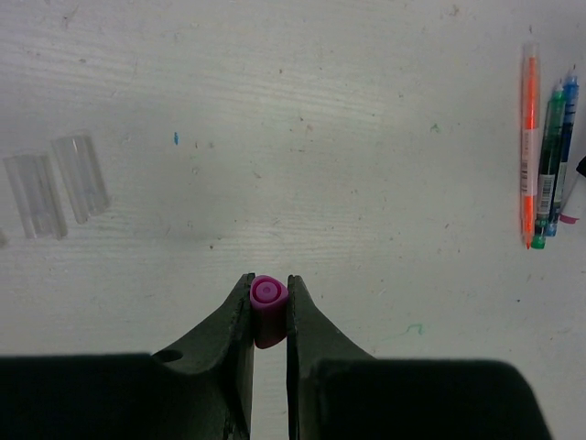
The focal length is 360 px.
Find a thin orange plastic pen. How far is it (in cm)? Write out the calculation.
Position in the image: (529, 144)
Edge pixels: (529, 247), (531, 43)
Size in pixels = √((531 - 529)² + (247 - 43)²) = 204 px
Physical size ≈ 14.5 cm
Distance from the camera = focal length × physical size / size in pixels = 360 × 14.5 / 204 = 25.6 cm
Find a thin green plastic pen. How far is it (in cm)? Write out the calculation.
Position in the image: (556, 107)
Edge pixels: (537, 248), (560, 81)
Size in pixels = √((560 - 537)² + (248 - 81)²) = 169 px
Physical size ≈ 12.1 cm
Distance from the camera = focal length × physical size / size in pixels = 360 × 12.1 / 169 = 25.8 cm
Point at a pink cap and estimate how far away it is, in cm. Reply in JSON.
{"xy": [269, 293], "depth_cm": 11.4}
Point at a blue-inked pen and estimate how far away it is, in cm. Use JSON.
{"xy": [570, 87], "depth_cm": 24.3}
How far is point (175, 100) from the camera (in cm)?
18.3
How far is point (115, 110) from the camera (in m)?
0.177
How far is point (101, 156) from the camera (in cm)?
18.0
